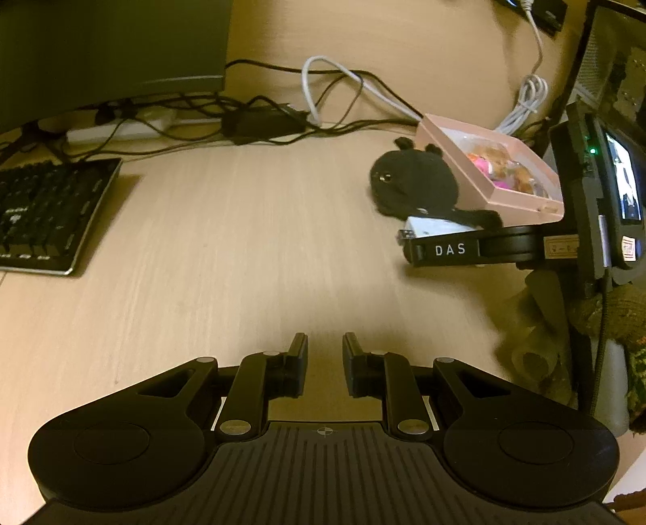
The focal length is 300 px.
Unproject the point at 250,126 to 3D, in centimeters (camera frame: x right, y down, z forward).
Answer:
(-9.6, -18.2, 35.6)

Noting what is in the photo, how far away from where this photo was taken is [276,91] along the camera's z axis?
0.40 metres

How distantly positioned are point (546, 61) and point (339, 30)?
0.41 metres

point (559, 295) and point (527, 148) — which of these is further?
point (527, 148)

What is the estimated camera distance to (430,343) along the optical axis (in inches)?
8.19

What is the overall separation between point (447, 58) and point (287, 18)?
0.850 ft

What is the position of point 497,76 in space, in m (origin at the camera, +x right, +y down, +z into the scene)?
(0.307, -0.338, 0.399)

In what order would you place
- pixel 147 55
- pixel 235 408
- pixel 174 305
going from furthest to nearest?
pixel 147 55
pixel 174 305
pixel 235 408

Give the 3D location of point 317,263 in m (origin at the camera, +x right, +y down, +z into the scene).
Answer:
(-0.006, -0.003, 0.244)

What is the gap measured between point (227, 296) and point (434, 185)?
0.21 m

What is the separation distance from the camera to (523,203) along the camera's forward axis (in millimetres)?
270

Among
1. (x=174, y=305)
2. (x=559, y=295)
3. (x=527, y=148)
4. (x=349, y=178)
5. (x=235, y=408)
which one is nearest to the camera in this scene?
(x=235, y=408)

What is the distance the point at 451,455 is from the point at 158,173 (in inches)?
14.21

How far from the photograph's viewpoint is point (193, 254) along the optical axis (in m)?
0.23

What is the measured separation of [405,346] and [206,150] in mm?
319

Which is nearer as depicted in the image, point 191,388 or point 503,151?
point 191,388

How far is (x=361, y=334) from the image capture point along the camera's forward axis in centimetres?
20.5

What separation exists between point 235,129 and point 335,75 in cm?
18.0

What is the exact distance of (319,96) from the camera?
0.42 metres

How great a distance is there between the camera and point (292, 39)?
345mm

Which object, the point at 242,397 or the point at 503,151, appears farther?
the point at 503,151

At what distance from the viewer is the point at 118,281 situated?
0.646 ft

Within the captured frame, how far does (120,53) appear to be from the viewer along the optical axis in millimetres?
204
